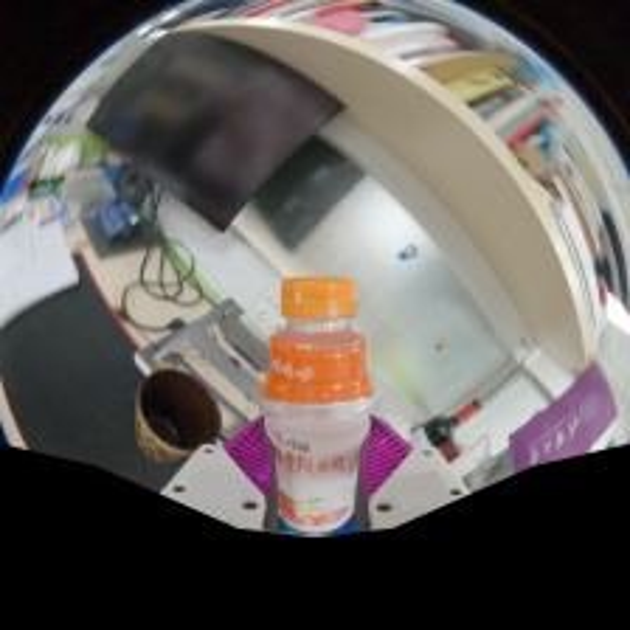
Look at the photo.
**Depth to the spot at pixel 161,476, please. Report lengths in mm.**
189

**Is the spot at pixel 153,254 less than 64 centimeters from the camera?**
yes

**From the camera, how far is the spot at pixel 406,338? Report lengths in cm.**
48.0

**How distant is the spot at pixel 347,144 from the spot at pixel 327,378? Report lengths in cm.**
43.9

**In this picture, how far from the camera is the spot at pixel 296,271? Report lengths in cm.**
47.9

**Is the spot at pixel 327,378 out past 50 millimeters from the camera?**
yes

